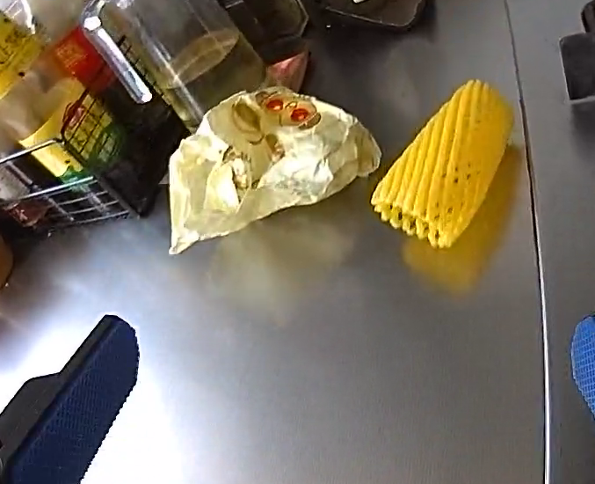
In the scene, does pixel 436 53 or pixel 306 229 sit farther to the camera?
pixel 436 53

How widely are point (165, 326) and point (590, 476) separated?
0.254 metres

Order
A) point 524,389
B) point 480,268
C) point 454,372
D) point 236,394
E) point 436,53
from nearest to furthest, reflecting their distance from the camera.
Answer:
point 524,389, point 454,372, point 480,268, point 236,394, point 436,53

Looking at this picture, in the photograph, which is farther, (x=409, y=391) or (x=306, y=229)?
(x=306, y=229)

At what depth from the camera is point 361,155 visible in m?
0.315

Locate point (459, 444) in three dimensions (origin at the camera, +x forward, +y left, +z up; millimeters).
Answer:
(208, -65, -86)

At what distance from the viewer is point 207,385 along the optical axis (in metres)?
0.290

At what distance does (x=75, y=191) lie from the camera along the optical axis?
0.409m

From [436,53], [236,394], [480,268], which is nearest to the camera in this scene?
[480,268]

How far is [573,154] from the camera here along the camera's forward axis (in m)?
0.246

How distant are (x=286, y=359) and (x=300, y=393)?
2.2cm

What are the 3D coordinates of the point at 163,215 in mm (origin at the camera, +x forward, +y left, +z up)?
(403, 102, 19)

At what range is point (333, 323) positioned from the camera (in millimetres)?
275

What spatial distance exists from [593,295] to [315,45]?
327mm

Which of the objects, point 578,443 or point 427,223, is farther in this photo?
point 427,223

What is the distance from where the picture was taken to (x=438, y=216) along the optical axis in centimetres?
24.3

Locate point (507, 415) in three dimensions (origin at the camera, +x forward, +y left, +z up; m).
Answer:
(0.205, -0.085, -0.074)

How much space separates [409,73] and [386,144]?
0.227 feet

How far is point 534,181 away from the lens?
0.822ft

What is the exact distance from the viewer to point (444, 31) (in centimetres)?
37.1

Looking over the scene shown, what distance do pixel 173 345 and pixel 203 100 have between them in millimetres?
177

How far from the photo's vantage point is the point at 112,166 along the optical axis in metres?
0.390

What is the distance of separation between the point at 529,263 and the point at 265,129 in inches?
6.93
